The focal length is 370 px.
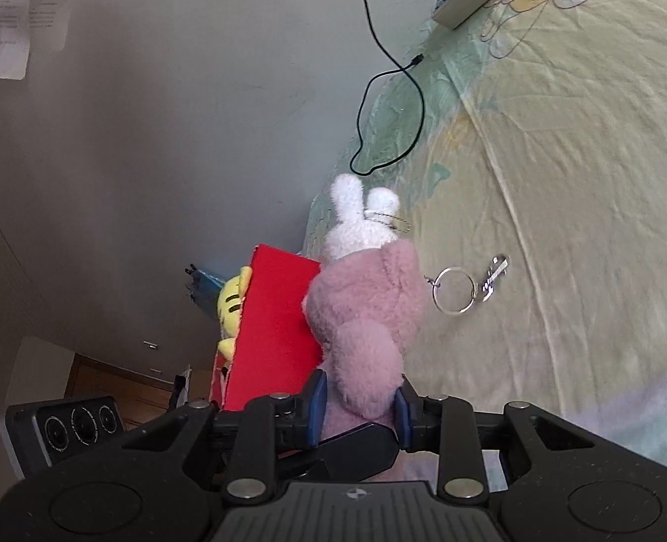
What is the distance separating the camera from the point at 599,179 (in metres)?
0.15

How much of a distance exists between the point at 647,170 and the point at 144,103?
0.85 m

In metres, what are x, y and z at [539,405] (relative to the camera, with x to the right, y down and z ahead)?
(0.100, 0.065, 0.152)

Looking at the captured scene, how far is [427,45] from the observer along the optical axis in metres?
0.46

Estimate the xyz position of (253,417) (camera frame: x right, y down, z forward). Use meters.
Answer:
(-0.020, 0.035, 0.084)

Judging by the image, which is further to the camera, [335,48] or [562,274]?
[335,48]

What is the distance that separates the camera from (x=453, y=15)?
35.8 centimetres

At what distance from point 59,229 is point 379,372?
1392 millimetres

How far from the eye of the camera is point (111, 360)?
2.33m

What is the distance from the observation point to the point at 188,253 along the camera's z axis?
3.704 ft

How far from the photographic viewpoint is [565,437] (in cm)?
6.6

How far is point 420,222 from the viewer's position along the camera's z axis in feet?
1.10

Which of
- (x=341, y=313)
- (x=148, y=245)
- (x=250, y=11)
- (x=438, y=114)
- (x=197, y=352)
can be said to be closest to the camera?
(x=341, y=313)

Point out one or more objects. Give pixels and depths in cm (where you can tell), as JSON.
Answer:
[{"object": "key ring", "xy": [454, 291]}, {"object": "red box", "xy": [278, 336], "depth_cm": 35.6}, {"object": "yellow tiger plush", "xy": [231, 301], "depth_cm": 37.1}]

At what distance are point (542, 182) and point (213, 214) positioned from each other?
2.944ft

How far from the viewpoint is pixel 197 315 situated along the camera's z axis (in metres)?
1.49

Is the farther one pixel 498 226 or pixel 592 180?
pixel 498 226

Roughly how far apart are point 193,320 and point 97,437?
1461 millimetres
